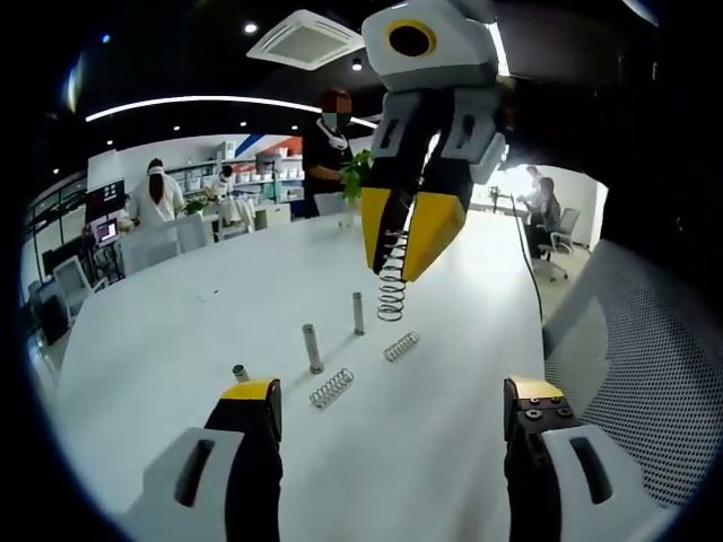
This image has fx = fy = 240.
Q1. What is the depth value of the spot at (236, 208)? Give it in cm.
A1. approximately 208 cm

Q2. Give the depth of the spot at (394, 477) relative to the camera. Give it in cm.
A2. approximately 13 cm

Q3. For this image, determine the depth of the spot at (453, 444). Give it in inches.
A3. approximately 6 in

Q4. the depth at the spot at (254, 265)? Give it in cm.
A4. approximately 56 cm

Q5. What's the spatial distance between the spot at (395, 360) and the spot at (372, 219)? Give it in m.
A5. approximately 0.18 m

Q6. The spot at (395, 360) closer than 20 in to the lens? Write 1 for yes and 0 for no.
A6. 1

